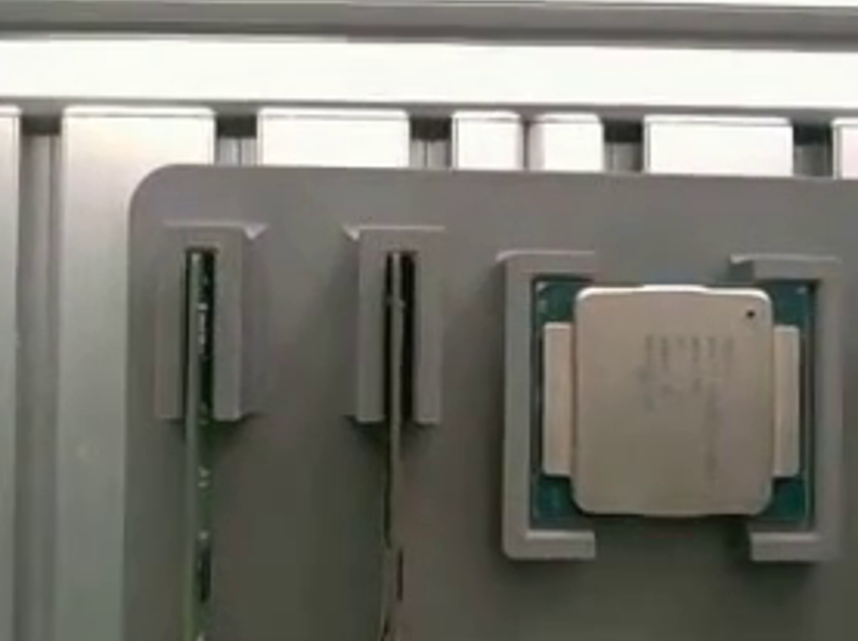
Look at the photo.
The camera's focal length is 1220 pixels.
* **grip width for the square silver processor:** 3.8 cm.
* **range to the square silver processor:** 22.9 cm.
